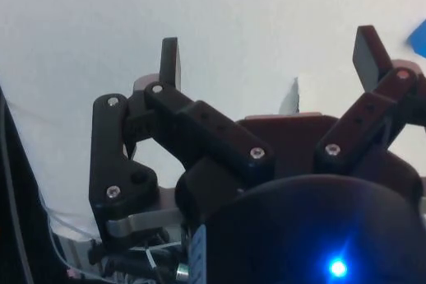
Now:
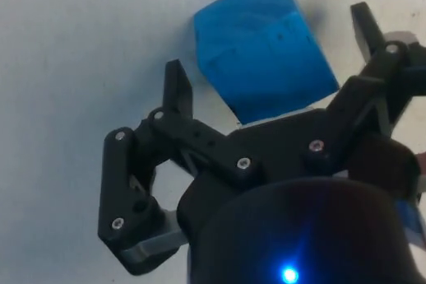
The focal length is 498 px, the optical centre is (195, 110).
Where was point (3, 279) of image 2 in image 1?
[88, 76]
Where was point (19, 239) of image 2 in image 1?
[100, 45]
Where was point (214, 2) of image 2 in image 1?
out of view
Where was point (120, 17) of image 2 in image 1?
out of view
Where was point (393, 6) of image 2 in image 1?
out of view
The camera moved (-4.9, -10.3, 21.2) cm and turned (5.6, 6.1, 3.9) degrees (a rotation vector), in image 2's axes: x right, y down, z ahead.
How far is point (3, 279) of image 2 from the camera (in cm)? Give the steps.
Same point in image 1: (88, 76)
Lens distortion: small
With the camera's turn undone = (88, 76) rotated by (-5.6, -6.1, -3.9) degrees = (31, 134)
Shift in y = 134 - 279 = -145 px
Pixels from centre = 134 - 110 = 24 px
Depth = (focal length * move down - pixels from centre * move ahead) / shift = (498 * (-10.3) - 24 * 21.2) / (-145) = (-5129.4 - 508.8) / (-145) = -5638.2 / (-145) = 38.9 cm
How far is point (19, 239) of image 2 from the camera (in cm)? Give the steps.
Same point in image 1: (100, 45)
Lens distortion: small
With the camera's turn undone = (100, 45) rotated by (-5.6, -6.1, -3.9) degrees = (42, 102)
Shift in y = 102 - 239 = -137 px
Pixels from centre = 102 - 110 = -8 px
Depth = (focal length * move down - pixels from centre * move ahead) / shift = (498 * (-10.3) - (-8) * 21.2) / (-137) = (-5129.4 - (-169.6)) / (-137) = -4959.8 / (-137) = 36.2 cm
